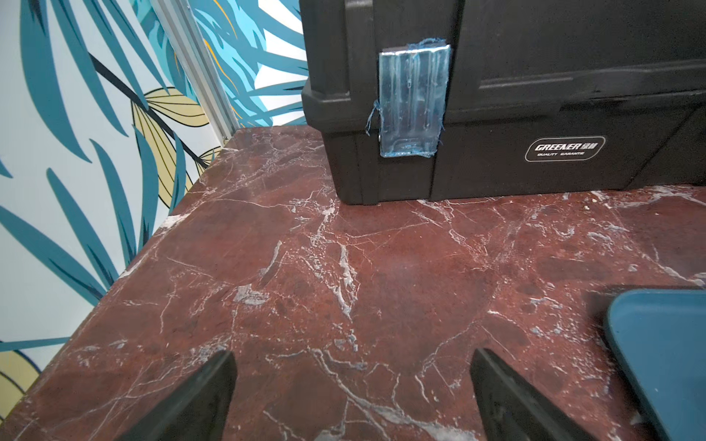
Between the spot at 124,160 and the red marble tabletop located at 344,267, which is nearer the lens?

The red marble tabletop located at 344,267.

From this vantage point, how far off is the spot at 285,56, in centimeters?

38.4 cm.

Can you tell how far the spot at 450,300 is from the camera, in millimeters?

189 mm.

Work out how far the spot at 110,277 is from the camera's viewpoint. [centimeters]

28.4 cm.

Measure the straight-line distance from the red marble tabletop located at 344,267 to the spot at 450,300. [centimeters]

8.9 cm.

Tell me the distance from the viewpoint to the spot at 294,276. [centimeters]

21.7 cm.

